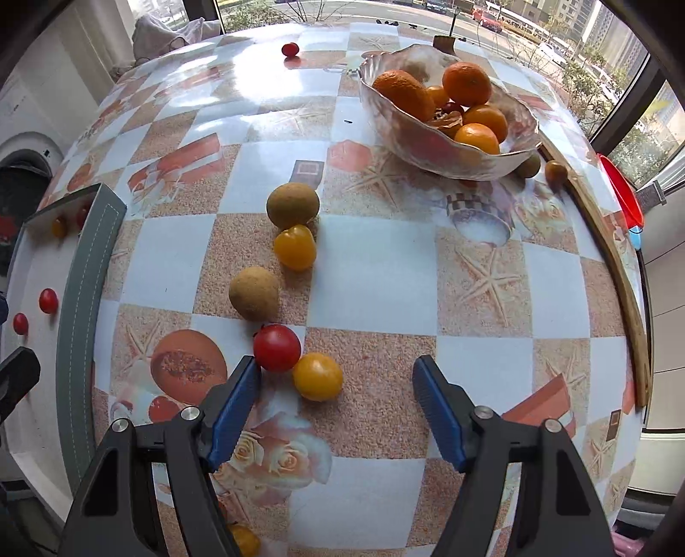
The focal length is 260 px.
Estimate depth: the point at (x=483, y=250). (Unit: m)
I'd say 0.139 metres.
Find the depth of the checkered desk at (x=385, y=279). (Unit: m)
Roughly 0.135 metres.
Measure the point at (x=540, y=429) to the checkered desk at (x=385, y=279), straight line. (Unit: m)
My estimate is 0.102 metres.
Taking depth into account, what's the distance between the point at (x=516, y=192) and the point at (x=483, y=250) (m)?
It comes to 0.068 metres.
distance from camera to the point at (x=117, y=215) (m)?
It's roughly 0.145 metres from the lens.
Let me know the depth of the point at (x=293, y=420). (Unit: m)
Close to 0.116 metres.
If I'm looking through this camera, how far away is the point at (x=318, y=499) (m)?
The point at (x=318, y=499) sits about 0.104 metres away.
